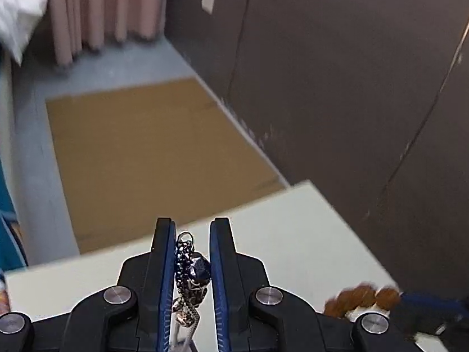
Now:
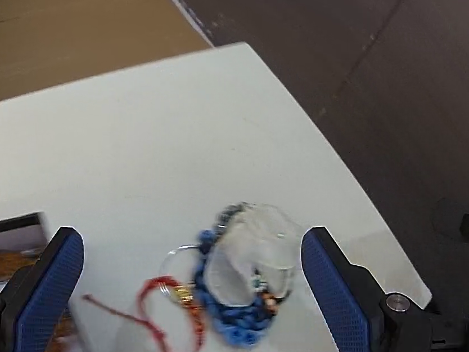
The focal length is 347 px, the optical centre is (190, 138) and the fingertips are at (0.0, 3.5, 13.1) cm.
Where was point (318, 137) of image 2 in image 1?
[369, 258]
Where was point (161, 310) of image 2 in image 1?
out of view
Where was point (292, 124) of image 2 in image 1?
[349, 250]
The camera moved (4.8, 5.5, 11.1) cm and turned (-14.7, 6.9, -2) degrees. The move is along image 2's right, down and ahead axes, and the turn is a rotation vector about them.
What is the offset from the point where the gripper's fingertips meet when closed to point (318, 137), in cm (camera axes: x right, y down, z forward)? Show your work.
Match in image 1: (369, 258)
Lens distortion: too large to triangulate
Estimated depth ≈ 34.6 cm
Right of the camera ≈ 13.4 cm
Down from the camera ≈ -0.2 cm
Offset = (right, down, depth) − fingertips = (13.4, -0.2, 34.6) − (0.0, 3.5, 13.1) = (13.4, -3.7, 21.5) cm
Is that point where the fingertips would close? no
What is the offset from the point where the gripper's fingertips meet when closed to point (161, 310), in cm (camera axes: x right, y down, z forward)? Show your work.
Match in image 1: out of view, so can't triangulate
Estimated depth ≈ 22.1 cm
Right of the camera ≈ -2.0 cm
Down from the camera ≈ 12.0 cm
Offset = (right, down, depth) − fingertips = (-2.0, 12.0, 22.1) − (0.0, 3.5, 13.1) = (-2.0, 8.5, 9.0) cm
Is that point where the fingertips would close? no
